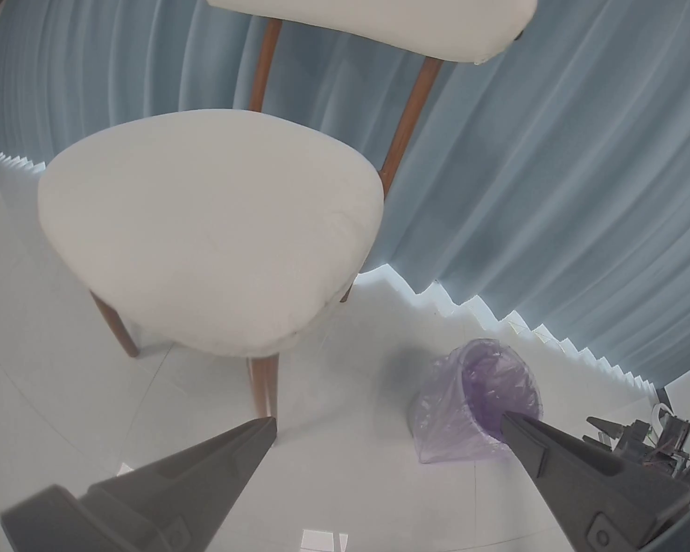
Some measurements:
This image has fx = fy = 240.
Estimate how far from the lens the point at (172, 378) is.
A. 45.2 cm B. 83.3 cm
A.
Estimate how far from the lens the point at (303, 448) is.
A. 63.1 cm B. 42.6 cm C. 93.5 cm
B.
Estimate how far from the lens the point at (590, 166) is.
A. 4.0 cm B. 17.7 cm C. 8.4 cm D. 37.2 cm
D.
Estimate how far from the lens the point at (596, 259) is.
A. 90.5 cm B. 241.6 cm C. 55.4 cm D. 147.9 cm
C.
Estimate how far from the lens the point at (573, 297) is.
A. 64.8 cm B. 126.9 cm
A.
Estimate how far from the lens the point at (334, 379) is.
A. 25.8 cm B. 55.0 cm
B.
